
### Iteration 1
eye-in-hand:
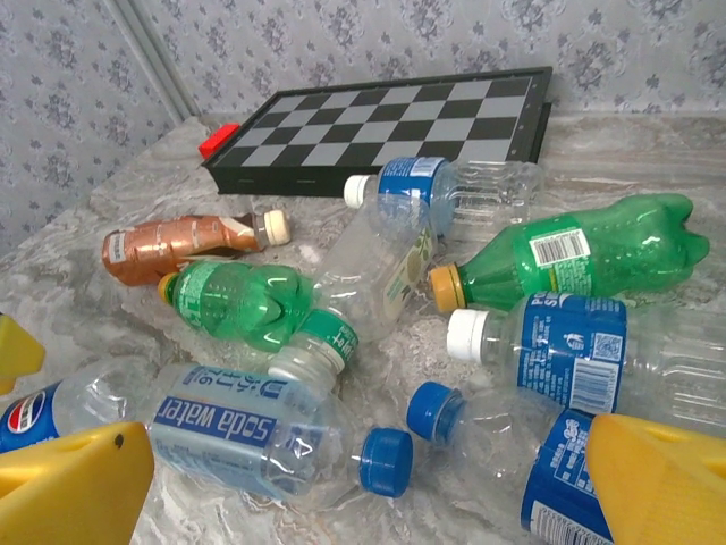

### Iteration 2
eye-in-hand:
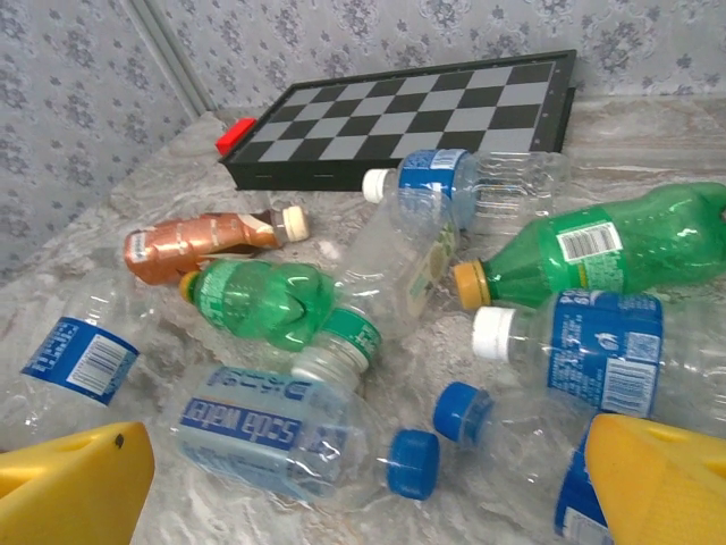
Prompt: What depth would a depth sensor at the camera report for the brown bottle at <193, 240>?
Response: The camera is 39.0 cm from the brown bottle at <193, 240>.

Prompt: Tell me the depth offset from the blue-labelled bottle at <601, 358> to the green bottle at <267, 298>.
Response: The green bottle at <267, 298> is 9.6 cm farther back.

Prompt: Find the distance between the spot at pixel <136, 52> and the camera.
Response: Looks like 70.2 cm.

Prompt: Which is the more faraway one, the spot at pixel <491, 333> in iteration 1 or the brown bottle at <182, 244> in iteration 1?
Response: The brown bottle at <182, 244> in iteration 1, it's more distant.

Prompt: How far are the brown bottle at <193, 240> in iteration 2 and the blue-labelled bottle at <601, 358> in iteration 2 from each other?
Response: Close to 32.8 cm.

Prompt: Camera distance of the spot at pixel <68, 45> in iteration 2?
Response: That's 62.4 cm.

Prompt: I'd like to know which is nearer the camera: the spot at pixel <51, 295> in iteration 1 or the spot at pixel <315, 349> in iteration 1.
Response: The spot at pixel <315, 349> in iteration 1 sits closer.

